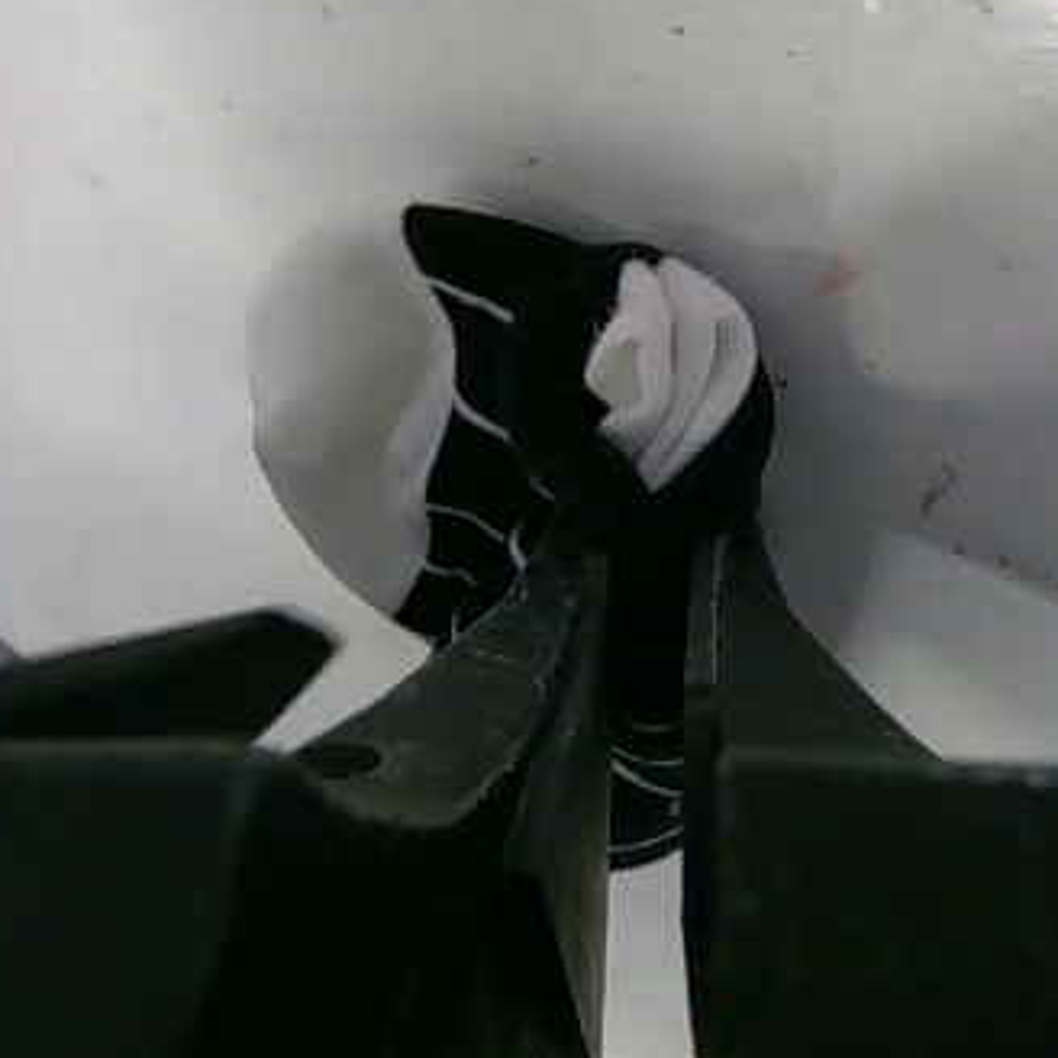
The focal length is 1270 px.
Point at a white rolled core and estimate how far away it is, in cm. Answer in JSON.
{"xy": [678, 369], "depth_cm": 13.8}
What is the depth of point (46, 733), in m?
0.169
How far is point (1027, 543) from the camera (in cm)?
13.9
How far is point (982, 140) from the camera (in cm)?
11.5
